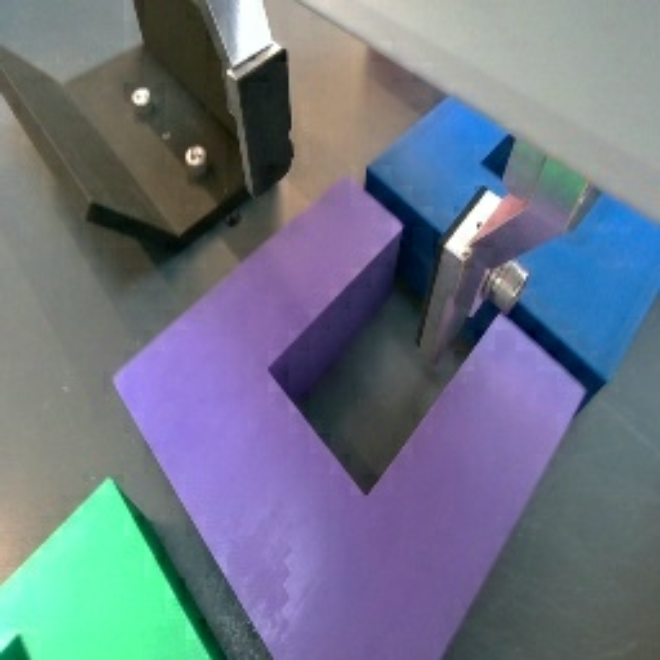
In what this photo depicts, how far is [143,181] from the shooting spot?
0.188 m

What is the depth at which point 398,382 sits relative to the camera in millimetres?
152

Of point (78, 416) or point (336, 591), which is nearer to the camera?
point (336, 591)

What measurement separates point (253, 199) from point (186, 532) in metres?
0.117

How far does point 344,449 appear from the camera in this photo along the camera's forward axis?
0.141 metres

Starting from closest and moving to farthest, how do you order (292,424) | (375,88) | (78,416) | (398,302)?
1. (292,424)
2. (78,416)
3. (398,302)
4. (375,88)

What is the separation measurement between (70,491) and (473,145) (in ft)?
0.590

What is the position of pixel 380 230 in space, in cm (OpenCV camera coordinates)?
(2.1, -2.7, 14.5)

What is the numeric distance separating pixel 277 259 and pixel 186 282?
5.4 centimetres

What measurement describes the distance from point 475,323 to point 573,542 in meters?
0.063

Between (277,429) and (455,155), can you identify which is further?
(455,155)

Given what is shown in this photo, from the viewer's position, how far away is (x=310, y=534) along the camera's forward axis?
99mm

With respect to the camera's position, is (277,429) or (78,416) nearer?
(277,429)

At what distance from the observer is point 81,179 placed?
5.65 inches

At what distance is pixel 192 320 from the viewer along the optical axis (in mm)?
126

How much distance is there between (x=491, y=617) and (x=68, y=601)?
11.3 cm

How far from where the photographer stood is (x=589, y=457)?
14.1 cm

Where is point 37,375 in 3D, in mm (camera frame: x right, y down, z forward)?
(-108, 13, 151)

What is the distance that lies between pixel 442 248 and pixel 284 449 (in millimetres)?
61

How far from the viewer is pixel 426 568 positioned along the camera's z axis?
0.316 ft

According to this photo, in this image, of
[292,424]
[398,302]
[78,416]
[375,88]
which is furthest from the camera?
[375,88]

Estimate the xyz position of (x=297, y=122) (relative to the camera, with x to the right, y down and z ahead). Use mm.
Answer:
(-14, -86, 221)

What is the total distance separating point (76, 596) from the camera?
0.302 feet
